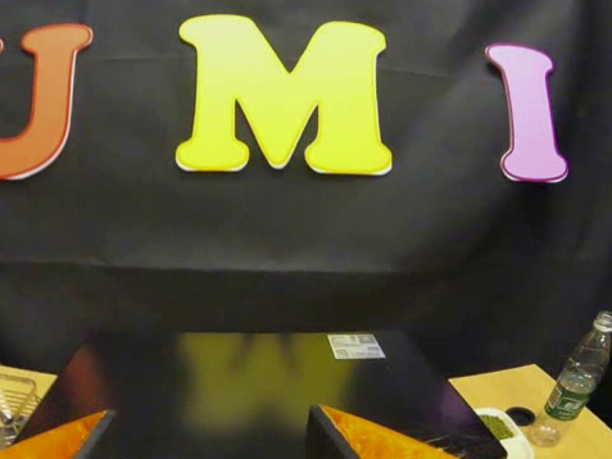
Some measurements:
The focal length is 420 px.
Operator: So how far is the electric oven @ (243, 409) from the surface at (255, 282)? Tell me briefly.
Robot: About 37.9 centimetres.
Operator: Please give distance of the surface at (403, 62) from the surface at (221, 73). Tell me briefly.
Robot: About 31.2 centimetres apart.
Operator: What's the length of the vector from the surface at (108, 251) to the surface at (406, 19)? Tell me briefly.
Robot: Close to 68.3 centimetres.
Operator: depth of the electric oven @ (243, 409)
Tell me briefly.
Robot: I'd say 25.8 centimetres.
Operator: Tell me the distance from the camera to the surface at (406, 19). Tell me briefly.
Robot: Its depth is about 63.3 centimetres.
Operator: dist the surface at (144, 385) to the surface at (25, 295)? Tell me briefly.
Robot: approx 44.0 centimetres
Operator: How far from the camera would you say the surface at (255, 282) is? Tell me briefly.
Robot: 63.2 centimetres.
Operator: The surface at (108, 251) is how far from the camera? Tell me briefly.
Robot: Close to 57.9 centimetres.
